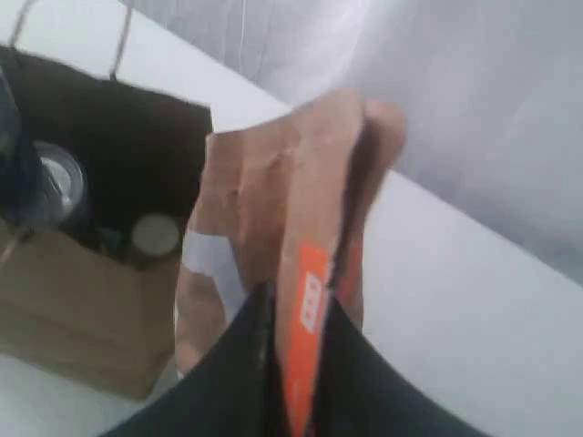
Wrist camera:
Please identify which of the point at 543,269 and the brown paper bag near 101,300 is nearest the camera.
Of the point at 543,269 and the brown paper bag near 101,300, the camera is closer to the brown paper bag near 101,300.
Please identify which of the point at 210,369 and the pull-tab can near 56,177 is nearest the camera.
Of the point at 210,369 and the pull-tab can near 56,177, the camera is closer to the point at 210,369.
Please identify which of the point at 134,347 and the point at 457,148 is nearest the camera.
Of the point at 134,347 and the point at 457,148, the camera is closer to the point at 134,347.
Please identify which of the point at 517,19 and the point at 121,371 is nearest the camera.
Of the point at 517,19 and the point at 121,371, the camera is closer to the point at 121,371.
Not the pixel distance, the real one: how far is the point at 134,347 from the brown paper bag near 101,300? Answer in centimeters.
The vector from the point at 134,347 to the brown paper bag near 101,300 has a length of 7.2 centimetres.
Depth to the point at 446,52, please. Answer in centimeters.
The distance from the camera to the point at 446,52 is 60.3 centimetres.
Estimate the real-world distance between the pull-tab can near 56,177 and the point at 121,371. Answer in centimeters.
Measured in 3D, the distance from the pull-tab can near 56,177 to the point at 121,371 is 17.4 centimetres.
